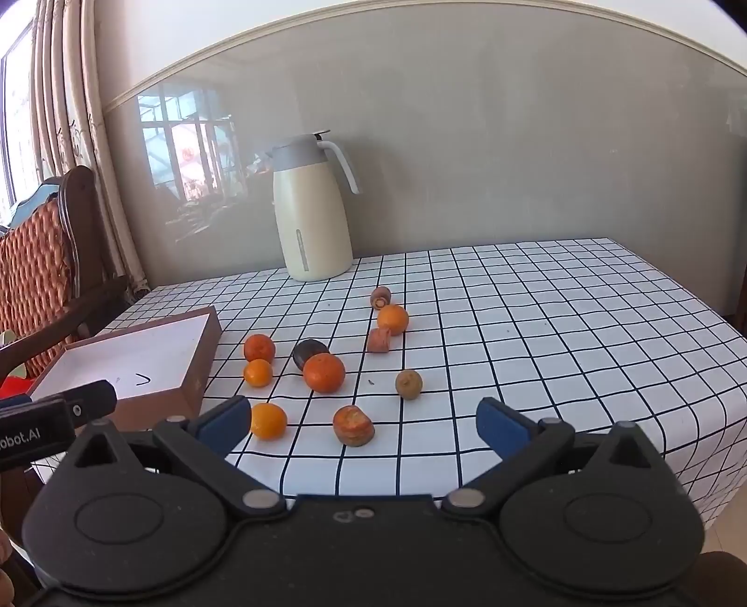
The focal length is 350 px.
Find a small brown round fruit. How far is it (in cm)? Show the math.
Position in the image: (408, 384)
Endpoints: (409, 369), (409, 399)
Size in pixels = 399 − 369 = 30 px
Real size ≈ 2.9 cm
Depth = focal length × real size / size in pixels = 350 × 2.9 / 30 = 33.8 cm
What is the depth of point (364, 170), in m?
0.68
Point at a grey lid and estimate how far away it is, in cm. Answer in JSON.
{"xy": [299, 150], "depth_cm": 55.5}
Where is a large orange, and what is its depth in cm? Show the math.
Position in the image: (322, 370)
Endpoints: (305, 363), (343, 382)
Size in pixels = √((343 − 305)² + (382 − 363)²) = 42 px
Real size ≈ 4.2 cm
Depth = focal length × real size / size in pixels = 350 × 4.2 / 42 = 35.0 cm
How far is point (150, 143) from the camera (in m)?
0.69
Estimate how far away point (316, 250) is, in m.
0.62
